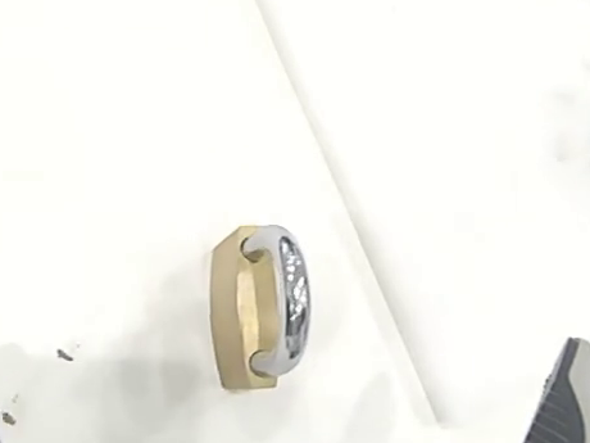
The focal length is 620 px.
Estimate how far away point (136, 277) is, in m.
0.192
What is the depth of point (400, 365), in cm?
21.5
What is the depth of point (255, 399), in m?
0.199
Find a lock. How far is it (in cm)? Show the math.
Pixel: (255, 308)
Endpoints: (259, 226), (259, 389)
Apparent size = 389 - 226 = 163 px
Physical size: about 4.7 cm
Distance = focal length * physical size / apparent size = 620 * 4.7 / 163 = 17.9 cm
